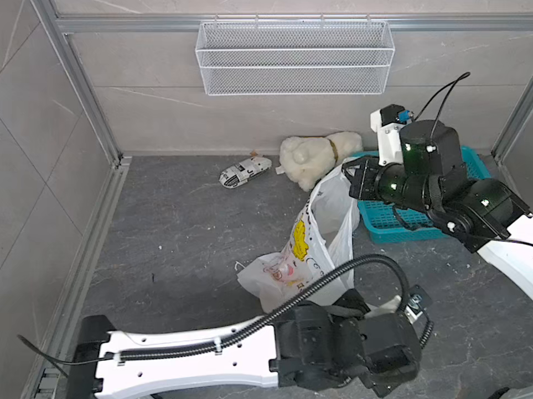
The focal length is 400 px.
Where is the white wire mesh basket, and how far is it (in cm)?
(356, 62), 90.3 cm
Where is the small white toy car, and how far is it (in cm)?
(238, 174), 113.7 cm
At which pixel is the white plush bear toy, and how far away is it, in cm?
(305, 160), 106.4 cm
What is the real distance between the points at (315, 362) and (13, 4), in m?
0.922
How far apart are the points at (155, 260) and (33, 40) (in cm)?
56.5
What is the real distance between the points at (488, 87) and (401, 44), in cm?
30.7
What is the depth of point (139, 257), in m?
1.010
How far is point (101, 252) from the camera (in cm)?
102.3
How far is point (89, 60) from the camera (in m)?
1.034
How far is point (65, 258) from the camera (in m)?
1.033
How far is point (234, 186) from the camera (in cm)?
113.3
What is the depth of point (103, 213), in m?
1.143
